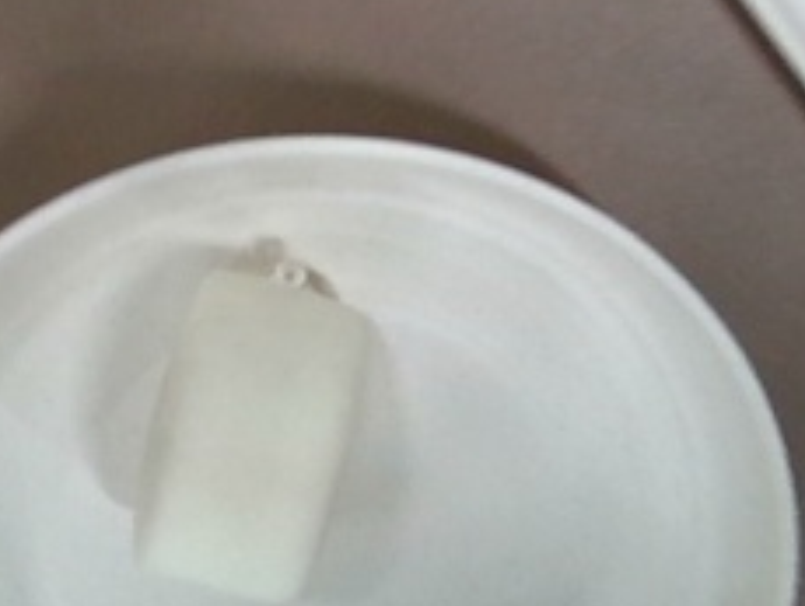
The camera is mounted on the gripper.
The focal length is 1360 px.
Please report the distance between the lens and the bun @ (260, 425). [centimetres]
approximately 24.4 centimetres

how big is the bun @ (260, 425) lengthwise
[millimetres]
approximately 63 millimetres

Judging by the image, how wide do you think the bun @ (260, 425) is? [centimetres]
approximately 3.7 centimetres

